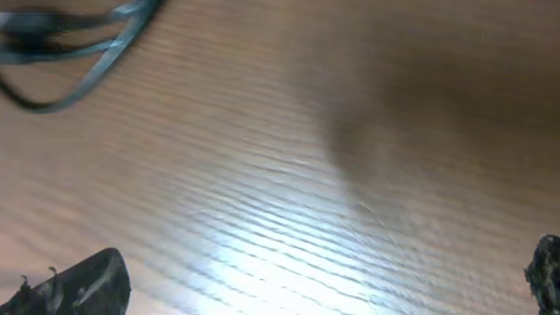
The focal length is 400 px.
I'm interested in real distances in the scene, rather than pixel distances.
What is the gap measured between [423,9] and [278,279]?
0.441 ft

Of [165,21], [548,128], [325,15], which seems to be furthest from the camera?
[165,21]

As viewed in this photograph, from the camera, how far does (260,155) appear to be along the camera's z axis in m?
0.186

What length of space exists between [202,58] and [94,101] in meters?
0.063

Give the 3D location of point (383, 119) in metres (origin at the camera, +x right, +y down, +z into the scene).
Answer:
(0.045, -0.016, 0.169)

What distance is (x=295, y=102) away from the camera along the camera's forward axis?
18.1 centimetres

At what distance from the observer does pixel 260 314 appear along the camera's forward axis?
7.43 inches

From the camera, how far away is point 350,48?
0.172m

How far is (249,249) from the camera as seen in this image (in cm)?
18.9

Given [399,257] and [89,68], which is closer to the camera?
[399,257]

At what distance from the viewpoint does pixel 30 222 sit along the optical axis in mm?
228

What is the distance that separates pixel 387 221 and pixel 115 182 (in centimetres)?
13.5

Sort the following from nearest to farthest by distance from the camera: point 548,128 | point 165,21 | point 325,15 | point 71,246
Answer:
point 548,128, point 325,15, point 165,21, point 71,246

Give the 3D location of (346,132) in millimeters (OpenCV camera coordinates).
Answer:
(29, -11, 174)

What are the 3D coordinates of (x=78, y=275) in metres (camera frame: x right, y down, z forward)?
(-0.039, 0.023, 0.083)

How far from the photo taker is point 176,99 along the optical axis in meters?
0.199

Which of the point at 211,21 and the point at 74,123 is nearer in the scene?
the point at 211,21

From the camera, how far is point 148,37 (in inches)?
8.00

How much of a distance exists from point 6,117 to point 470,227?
0.243 meters

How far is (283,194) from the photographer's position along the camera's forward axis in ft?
0.603

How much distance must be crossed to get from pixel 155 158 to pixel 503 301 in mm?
168

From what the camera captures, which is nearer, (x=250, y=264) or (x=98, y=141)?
(x=250, y=264)
